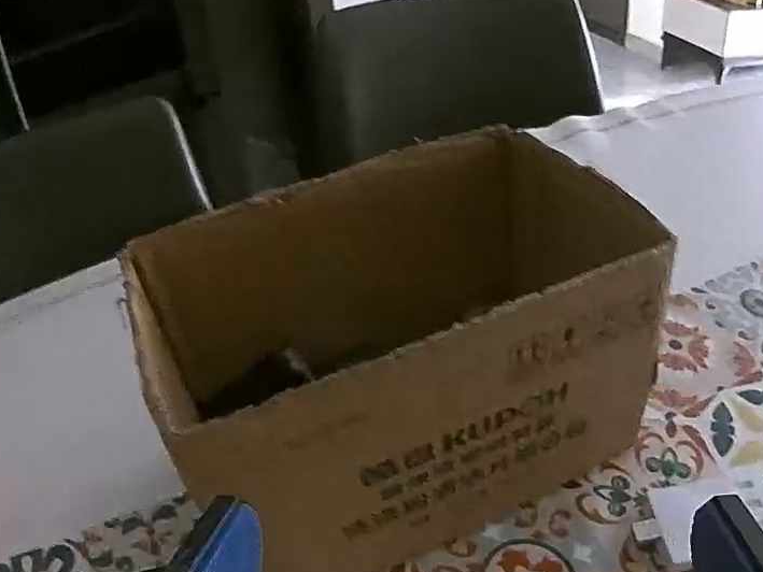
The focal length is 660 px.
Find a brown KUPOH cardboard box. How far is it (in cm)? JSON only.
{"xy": [527, 348], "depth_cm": 27.0}
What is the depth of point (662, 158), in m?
0.65
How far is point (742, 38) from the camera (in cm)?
237.1
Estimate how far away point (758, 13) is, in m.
2.32
